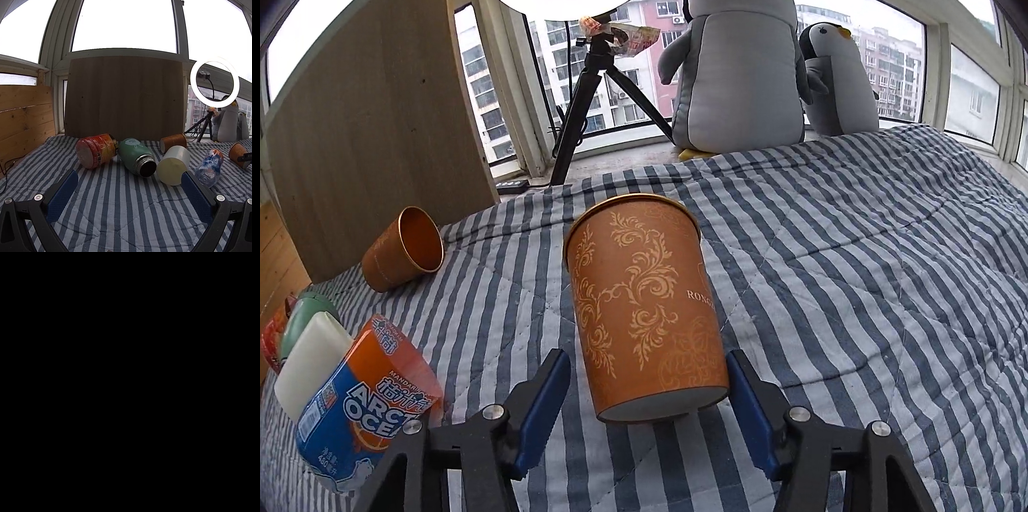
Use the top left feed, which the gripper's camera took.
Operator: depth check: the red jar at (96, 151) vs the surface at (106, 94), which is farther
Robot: The surface at (106, 94), by depth.
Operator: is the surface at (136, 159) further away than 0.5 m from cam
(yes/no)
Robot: No
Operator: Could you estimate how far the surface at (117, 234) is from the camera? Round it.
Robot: It's roughly 0.13 m from the lens.
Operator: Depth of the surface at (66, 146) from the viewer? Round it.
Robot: Its depth is about 0.45 m.
